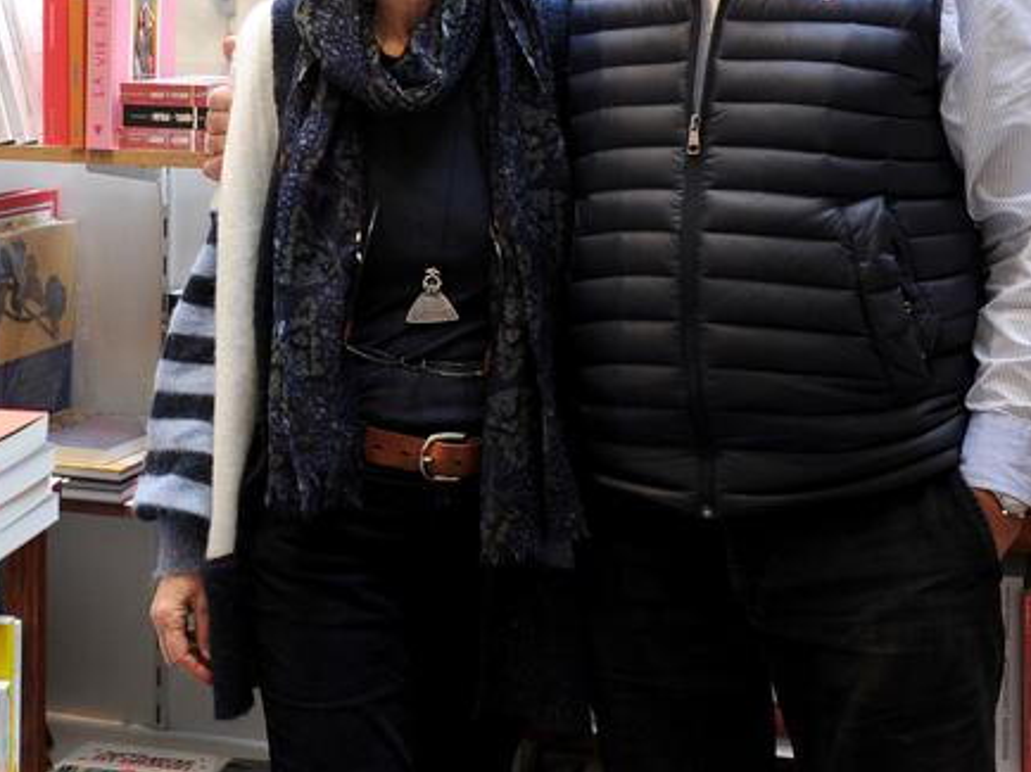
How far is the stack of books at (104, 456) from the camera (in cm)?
270.4
